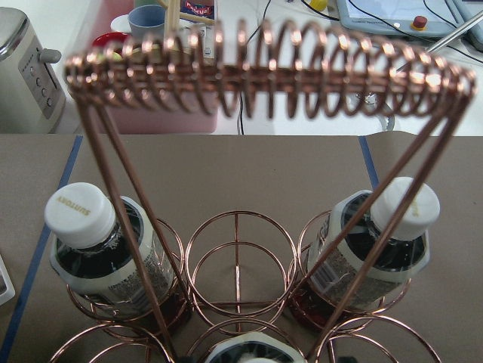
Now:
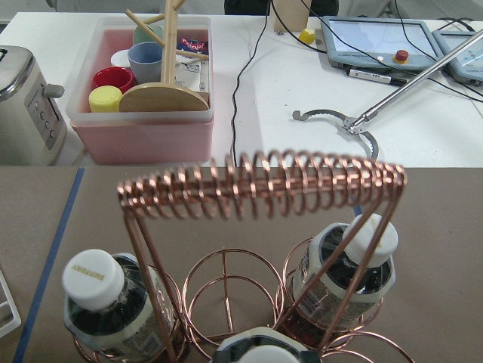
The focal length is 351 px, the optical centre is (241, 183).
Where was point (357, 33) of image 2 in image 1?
[370, 2]
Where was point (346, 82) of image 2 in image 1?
hidden
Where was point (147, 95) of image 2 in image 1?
hidden
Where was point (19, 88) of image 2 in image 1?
[12, 51]
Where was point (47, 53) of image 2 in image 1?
[45, 21]
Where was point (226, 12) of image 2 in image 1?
out of view
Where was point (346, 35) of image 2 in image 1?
[360, 2]
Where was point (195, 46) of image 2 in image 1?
[199, 11]
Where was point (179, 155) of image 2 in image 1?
[183, 125]
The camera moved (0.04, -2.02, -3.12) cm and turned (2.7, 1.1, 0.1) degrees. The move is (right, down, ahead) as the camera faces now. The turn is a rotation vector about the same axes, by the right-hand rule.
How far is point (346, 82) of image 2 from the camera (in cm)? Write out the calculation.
Same point in image 1: hidden, so can't triangulate
Depth ≈ 86.0 cm
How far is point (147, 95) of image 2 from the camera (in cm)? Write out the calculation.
Same point in image 1: hidden, so can't triangulate
Depth ≈ 55.2 cm
